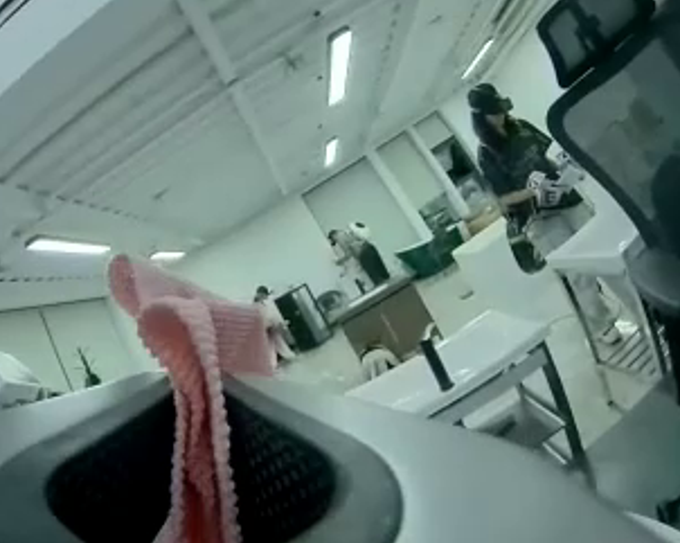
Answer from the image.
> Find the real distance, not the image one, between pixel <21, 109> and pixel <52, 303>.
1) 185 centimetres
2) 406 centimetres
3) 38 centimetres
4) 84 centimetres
2
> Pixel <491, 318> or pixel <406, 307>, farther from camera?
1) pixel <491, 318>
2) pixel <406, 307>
2
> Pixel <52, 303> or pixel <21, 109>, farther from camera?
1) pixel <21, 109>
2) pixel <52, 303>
2
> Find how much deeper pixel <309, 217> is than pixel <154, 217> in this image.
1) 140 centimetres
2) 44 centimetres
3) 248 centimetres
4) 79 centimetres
3
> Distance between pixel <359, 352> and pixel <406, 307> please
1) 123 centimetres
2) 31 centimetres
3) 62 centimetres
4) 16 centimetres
3
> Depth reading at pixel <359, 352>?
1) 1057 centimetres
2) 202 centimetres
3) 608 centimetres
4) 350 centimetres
4
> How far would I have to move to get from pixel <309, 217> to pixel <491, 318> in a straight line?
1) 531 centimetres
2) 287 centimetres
1
